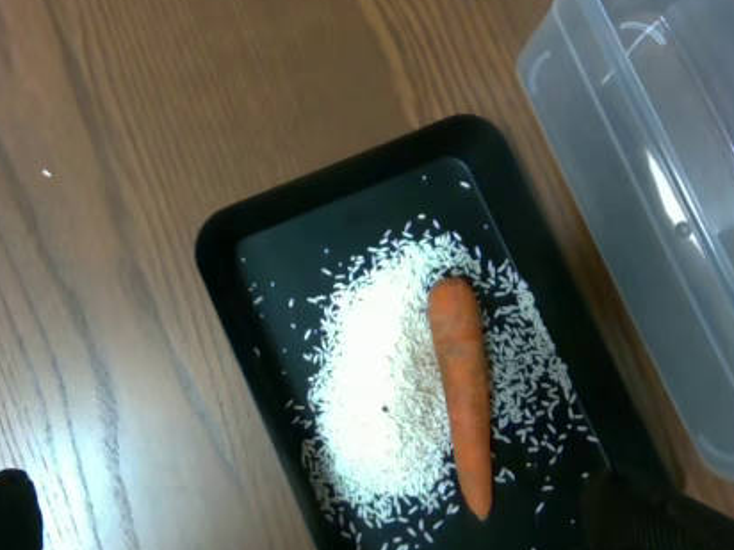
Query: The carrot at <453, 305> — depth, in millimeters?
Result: Approx. 326 mm.
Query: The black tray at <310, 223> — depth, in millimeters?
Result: Approx. 354 mm.
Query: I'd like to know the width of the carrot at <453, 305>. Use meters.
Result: Approx. 0.024 m.
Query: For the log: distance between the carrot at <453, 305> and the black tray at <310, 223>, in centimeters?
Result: Approx. 9.8 cm.
